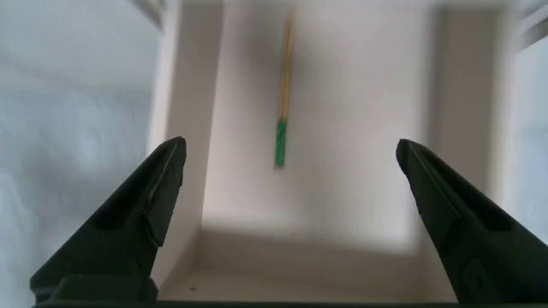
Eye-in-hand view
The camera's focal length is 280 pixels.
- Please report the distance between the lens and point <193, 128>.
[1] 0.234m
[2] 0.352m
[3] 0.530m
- 2
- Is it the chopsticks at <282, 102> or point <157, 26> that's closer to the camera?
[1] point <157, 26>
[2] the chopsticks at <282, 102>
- 1
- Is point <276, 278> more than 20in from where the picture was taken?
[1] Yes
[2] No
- 2
